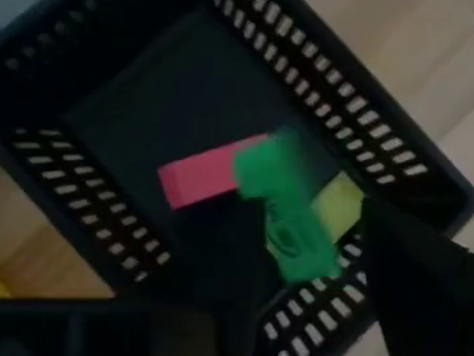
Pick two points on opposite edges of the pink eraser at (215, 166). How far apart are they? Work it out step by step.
True size ≈ 1.8 cm
Opposite edges: (210, 149), (224, 191)
Size in pixels = √((224 − 210)² + (191 − 149)²) = 44 px
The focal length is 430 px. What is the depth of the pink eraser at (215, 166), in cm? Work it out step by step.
Depth = focal length × true size / size in pixels = 430 × 1.8 / 44 = 17.6 cm
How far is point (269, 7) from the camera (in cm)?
16.1
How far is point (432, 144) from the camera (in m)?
0.151
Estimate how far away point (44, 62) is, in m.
0.155
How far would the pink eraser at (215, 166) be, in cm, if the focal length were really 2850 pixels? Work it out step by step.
Depth = focal length × true size / size in pixels = 2850 × 1.8 / 44 = 116.6 cm
